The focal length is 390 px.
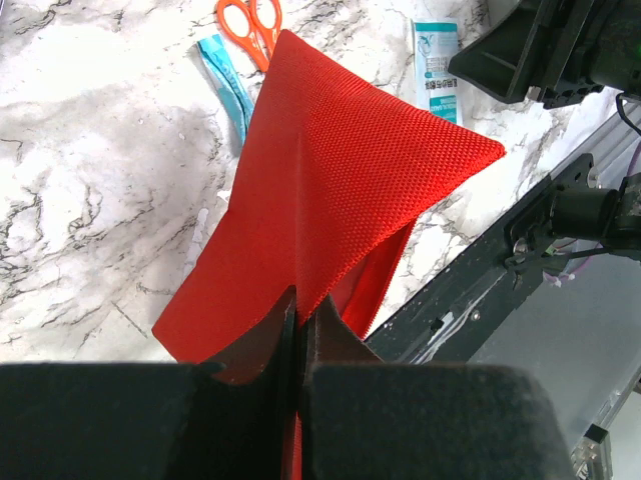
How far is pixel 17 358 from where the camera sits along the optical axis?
0.209 meters

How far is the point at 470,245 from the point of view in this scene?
416mm

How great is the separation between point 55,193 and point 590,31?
33.1 cm

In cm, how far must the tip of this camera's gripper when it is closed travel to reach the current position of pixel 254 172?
6.4

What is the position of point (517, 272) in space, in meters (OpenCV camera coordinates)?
(0.232, 0.033, 0.469)

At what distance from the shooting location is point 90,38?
7.96 inches

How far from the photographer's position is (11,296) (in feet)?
0.665

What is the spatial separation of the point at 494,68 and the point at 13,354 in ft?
1.204

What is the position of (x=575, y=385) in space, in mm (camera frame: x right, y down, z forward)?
(409, 229, 632)

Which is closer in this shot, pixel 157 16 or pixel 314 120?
pixel 314 120

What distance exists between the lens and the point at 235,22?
24.1 cm

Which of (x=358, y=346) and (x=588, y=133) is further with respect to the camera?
(x=588, y=133)

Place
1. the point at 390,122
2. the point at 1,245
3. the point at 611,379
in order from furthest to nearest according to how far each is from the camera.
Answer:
the point at 611,379
the point at 1,245
the point at 390,122

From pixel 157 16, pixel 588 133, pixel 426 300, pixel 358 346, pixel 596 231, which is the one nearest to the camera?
pixel 358 346

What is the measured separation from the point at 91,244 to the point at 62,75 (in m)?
0.089

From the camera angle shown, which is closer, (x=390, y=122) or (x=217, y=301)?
(x=390, y=122)

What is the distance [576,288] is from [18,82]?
0.659 meters

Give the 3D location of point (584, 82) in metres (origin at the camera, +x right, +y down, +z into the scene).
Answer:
(0.184, -0.115, 0.275)

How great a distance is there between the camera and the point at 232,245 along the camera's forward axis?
0.204 m

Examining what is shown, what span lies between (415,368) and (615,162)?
2.302 ft

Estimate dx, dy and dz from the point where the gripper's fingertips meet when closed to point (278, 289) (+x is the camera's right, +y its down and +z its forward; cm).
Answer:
(-1.2, 0.0, 1.9)

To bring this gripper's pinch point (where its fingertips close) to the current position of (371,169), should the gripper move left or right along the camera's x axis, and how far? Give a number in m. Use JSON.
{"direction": "right", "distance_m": 0.021}

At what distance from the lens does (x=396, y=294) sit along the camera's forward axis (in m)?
0.365

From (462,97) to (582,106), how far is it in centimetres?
24.3

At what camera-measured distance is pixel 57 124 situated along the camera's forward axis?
201 mm

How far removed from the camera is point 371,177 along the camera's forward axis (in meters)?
0.111

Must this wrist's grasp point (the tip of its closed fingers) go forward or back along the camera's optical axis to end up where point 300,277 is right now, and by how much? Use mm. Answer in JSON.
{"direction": "back", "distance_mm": 36}
